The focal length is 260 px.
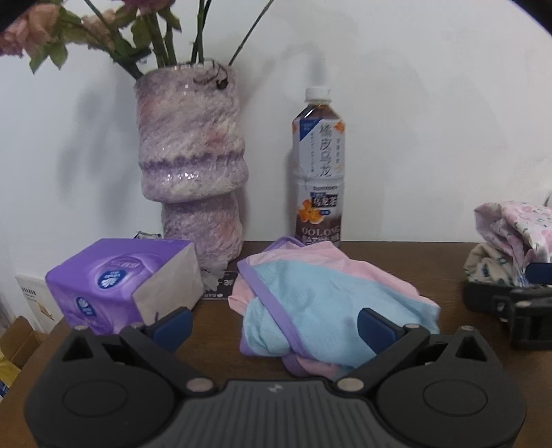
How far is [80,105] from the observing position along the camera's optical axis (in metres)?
0.316

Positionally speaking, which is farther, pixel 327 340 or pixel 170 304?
pixel 170 304

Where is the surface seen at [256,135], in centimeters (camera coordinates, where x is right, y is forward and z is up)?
(-2.7, 33.3, 15.8)

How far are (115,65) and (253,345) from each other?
47.4cm

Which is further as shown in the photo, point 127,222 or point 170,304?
point 127,222

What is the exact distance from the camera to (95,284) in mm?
164

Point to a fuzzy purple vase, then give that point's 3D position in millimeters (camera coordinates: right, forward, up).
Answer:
[193, 165], at (-83, 241, 84)

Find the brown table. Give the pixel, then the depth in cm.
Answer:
(214, 348), 20.0 cm

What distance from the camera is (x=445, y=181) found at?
0.329 m

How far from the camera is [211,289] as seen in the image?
271 mm

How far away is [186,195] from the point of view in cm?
24.9

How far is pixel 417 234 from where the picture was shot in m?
0.372

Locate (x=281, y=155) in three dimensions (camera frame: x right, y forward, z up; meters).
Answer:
(0.007, 0.344, 0.131)

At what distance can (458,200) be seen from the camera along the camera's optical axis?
33.8 cm

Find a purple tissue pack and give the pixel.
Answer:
[121, 283]

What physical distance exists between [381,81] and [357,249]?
0.804ft

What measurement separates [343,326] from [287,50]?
343 mm

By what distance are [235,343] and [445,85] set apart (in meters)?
0.438

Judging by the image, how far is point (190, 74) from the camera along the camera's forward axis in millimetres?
197

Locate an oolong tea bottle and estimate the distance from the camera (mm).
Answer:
(319, 165), 276 mm

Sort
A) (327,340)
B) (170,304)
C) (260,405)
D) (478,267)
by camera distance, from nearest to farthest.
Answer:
(260,405), (327,340), (170,304), (478,267)
